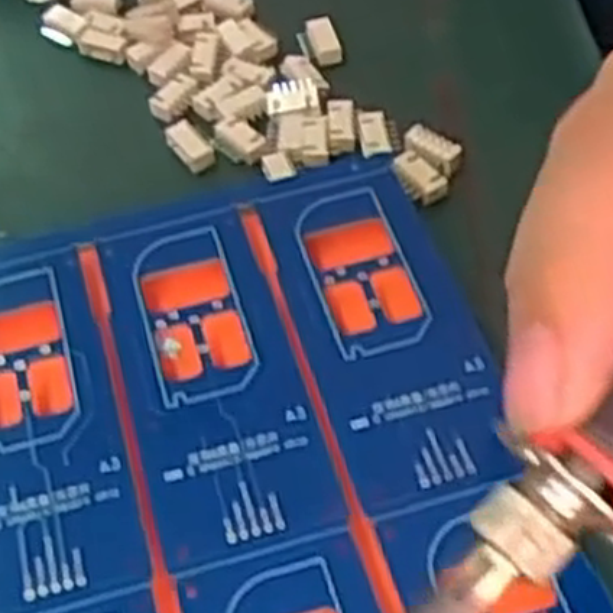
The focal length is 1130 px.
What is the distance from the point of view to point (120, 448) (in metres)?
0.24

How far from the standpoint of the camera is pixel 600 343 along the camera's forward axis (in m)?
0.15

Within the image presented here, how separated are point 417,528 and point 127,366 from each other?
73 millimetres

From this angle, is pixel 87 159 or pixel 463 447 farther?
pixel 87 159

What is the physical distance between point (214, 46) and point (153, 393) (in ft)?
0.45

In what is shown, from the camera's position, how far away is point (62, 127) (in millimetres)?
334

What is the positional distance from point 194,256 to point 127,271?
0.02 metres

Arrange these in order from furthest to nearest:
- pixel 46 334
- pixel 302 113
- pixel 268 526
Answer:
pixel 302 113 → pixel 46 334 → pixel 268 526

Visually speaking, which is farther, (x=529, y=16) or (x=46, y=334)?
(x=529, y=16)

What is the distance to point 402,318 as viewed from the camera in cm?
26.0

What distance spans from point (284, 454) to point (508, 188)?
11.6 cm

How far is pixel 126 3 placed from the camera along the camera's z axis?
1.194ft

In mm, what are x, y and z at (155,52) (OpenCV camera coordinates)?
(-47, -79, 345)

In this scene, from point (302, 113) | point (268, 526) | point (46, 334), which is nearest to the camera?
point (268, 526)

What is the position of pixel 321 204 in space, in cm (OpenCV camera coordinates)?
(0.4, -2.5, 28.2)

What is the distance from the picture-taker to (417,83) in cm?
33.8

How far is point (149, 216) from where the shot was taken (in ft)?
0.93

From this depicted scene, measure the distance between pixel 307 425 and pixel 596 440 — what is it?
96 mm

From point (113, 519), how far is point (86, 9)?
19.0cm

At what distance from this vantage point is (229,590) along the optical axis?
0.735 feet

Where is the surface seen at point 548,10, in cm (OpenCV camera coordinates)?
(7.6, -9.2, 35.1)

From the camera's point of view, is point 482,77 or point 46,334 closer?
point 46,334

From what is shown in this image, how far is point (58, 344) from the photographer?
258 millimetres
